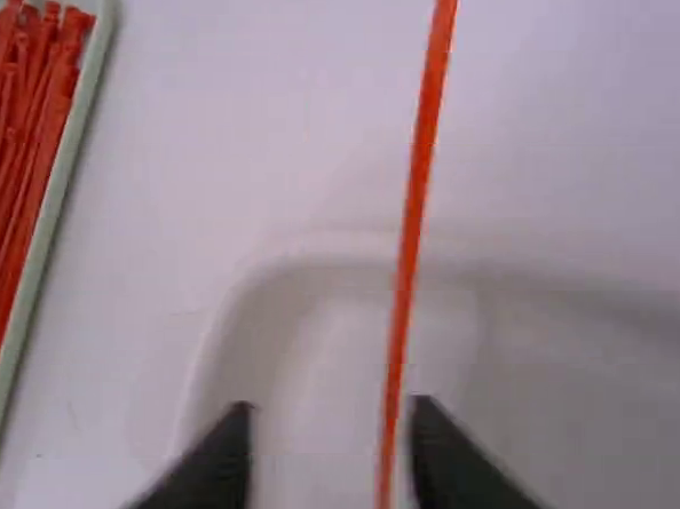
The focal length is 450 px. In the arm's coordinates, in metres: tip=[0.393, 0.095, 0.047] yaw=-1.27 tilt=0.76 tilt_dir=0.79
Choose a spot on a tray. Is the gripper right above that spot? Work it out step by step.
Tray: at (48, 197)
Spot straight below the gripper: (421, 391)
Gap right in the image: about -0.209 m
Gap up in the image: about 0.103 m
Image right, in the arm's axes = (cos(yaw), sin(yaw)) = (cos(-1.27), sin(-1.27)) = (0.296, -0.955)
Image up, in the arm's axes = (-sin(yaw), cos(yaw)) = (0.955, 0.296)
Move = gap right * image right + gap up * image up = -0.209 * (0.296, -0.955) + 0.103 * (0.955, 0.296) = (0.037, 0.230) m
Goal = tip + move = (0.393, 0.095) + (0.037, 0.230) = (0.430, 0.325) m
Length of the move = sqrt(0.037^2 + 0.230^2) = 0.233 m
Lined up (within 0.02 m)? 0.233 >= 0.02, so no
